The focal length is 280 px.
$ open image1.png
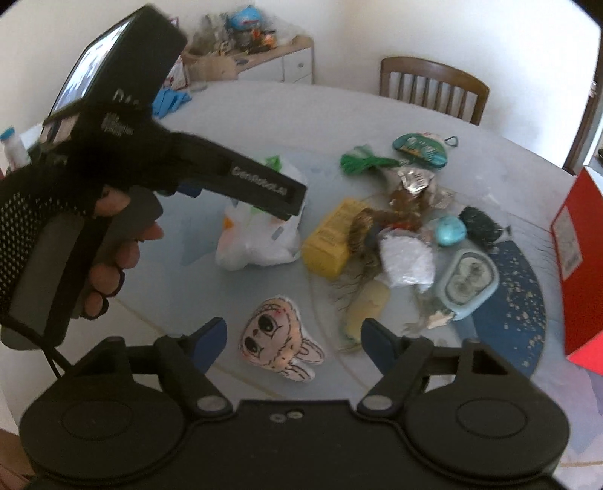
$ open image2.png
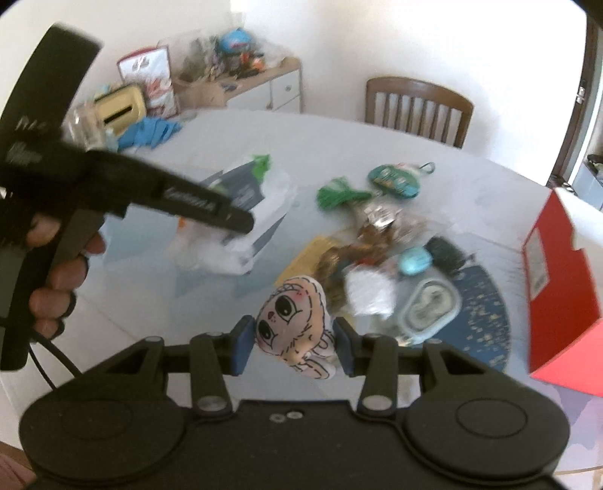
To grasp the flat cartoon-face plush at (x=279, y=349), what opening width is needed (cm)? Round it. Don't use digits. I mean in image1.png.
Six centimetres
